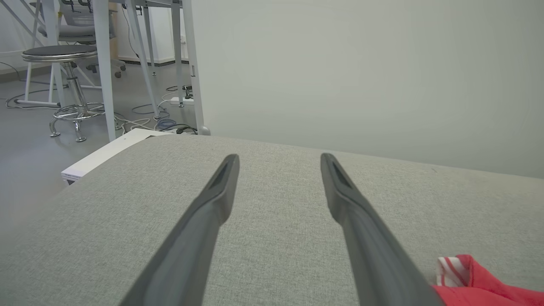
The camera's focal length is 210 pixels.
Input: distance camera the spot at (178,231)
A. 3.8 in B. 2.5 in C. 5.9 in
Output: B
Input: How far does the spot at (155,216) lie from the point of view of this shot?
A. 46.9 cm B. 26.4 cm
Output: B
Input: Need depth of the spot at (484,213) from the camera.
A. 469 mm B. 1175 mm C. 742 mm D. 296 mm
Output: D
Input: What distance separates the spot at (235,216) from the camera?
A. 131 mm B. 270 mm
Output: B
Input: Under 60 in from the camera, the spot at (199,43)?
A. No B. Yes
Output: B
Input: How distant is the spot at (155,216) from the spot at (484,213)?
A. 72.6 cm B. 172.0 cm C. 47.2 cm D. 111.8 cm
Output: C
